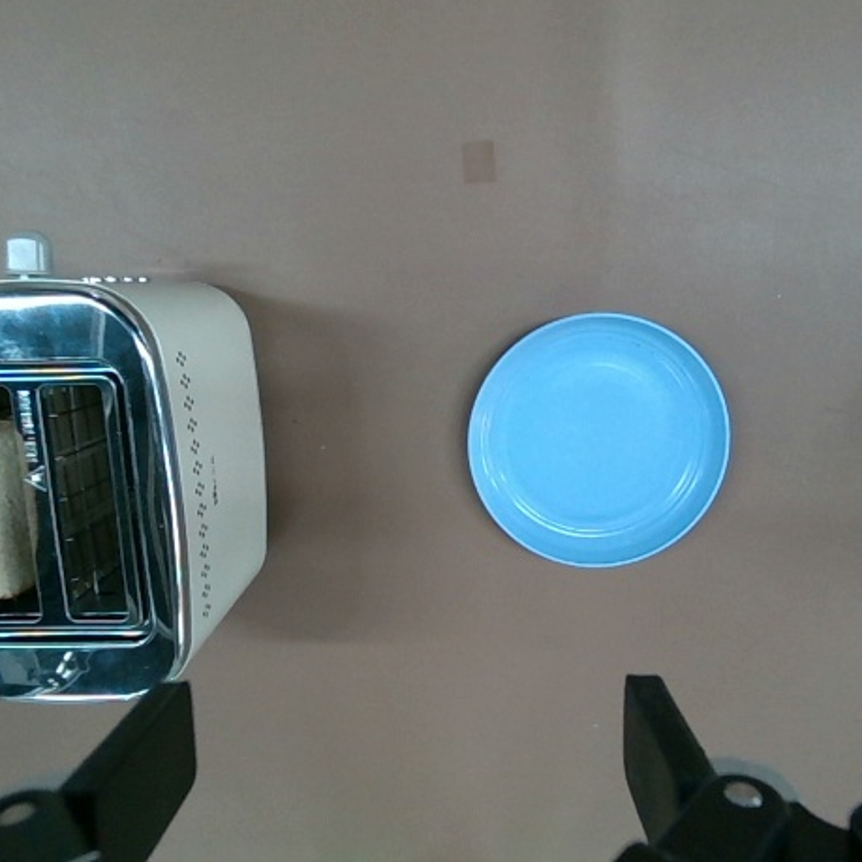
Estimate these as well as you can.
1. Measure the sideways offset of the toaster located at x=123, y=378 from the jaws. Give it in centimetres. A rough figure will do. Spell it out.
Left: seventeen centimetres
2. For alignment with the plate located at x=598, y=434, would you move the gripper left or right?
Right
3. In this camera frame, is the toaster located at x=123, y=378 above or below where the gripper is pointing, i.e. should it move up or down?
Up
4. how far ahead along the gripper direction is the plate located at x=598, y=434
Give it in centimetres. A rough figure will do. Spell it out.
Forty-one centimetres
5. How much distance separates the camera from the toaster located at x=123, y=378, in centimetres? A rough figure will do. Spell it out.
Thirty-nine centimetres
